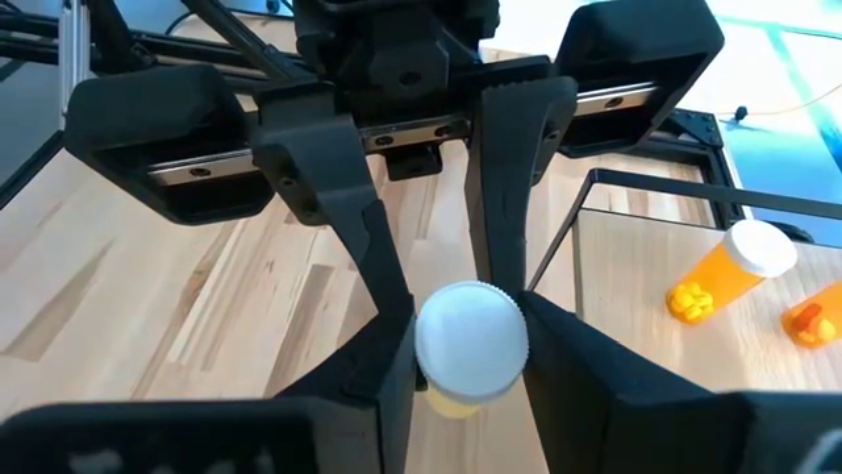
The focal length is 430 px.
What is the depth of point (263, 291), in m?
0.38
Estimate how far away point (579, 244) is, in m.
0.25
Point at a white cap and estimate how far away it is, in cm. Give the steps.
Pixel: (470, 339)
Edge pixels: (455, 282), (487, 402)
Apparent size = √((487 - 455)² + (402 - 282)²) = 124 px
Real size ≈ 2.6 cm
Depth = focal length × real size / apparent size = 430 × 2.6 / 124 = 9.0 cm
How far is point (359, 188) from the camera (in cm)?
11.8
